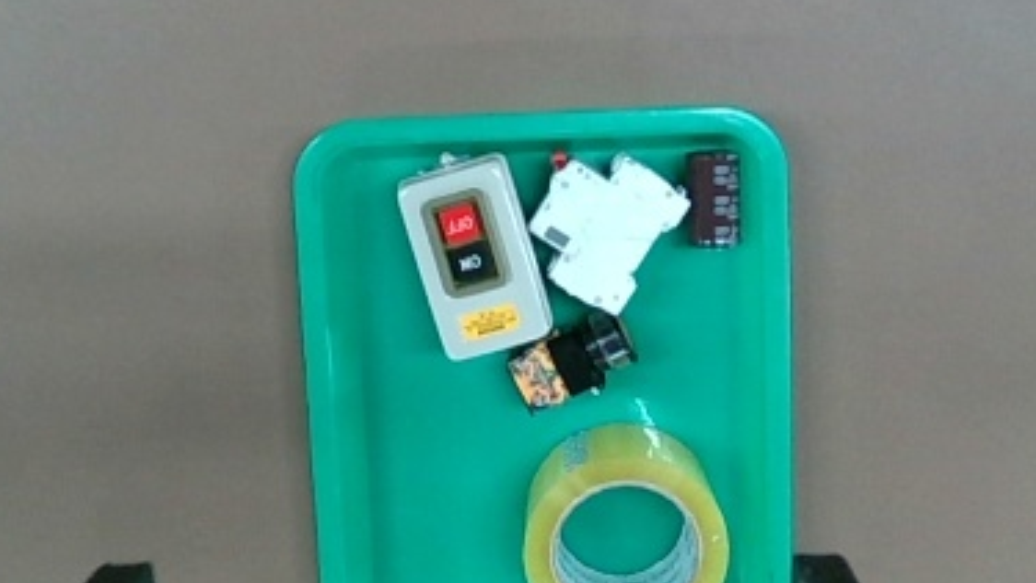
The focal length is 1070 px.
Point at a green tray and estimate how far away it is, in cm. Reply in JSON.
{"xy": [432, 451], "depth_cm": 61.8}
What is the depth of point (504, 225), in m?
0.554
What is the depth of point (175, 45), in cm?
58.6
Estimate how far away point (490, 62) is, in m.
0.589
